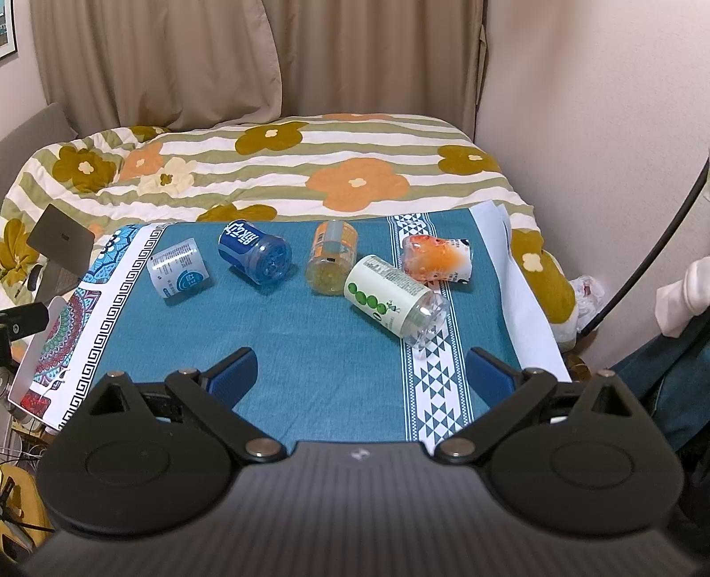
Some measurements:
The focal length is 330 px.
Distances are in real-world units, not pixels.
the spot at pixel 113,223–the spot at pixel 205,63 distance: 83.3 centimeters
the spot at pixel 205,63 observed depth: 113.4 centimeters
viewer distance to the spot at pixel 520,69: 92.0 centimeters
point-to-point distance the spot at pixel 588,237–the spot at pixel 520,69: 65.9 centimeters
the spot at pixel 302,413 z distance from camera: 30.9 centimeters
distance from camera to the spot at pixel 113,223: 85.3 centimeters
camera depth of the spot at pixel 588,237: 76.3 centimeters
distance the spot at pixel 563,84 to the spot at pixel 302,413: 106.1 centimeters
